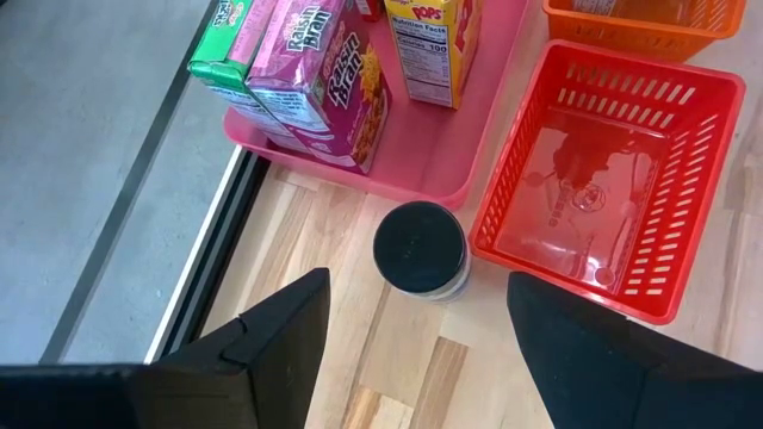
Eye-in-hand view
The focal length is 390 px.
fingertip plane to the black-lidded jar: 2.8 inches
